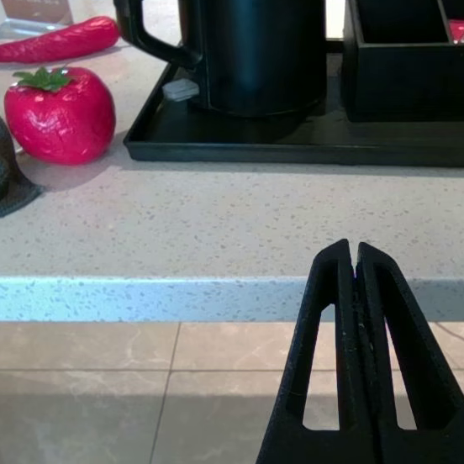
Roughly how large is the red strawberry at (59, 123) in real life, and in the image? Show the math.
Actual size: about 7.2 cm
Edges: (58, 68), (61, 165)
Size in the image = sqrt((61 - 58)^2 + (165 - 68)^2) = 97 px
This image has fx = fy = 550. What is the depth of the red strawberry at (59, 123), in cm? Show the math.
Distance = focal length * actual size / size in the image = 550 * 7.2 / 97 = 40.8 cm
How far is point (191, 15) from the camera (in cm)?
46.1
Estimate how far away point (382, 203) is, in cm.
40.9
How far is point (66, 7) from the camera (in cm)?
68.4
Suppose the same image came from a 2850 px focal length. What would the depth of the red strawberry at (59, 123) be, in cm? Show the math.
Distance = focal length * actual size / size in the image = 2850 * 7.2 / 97 = 211.5 cm
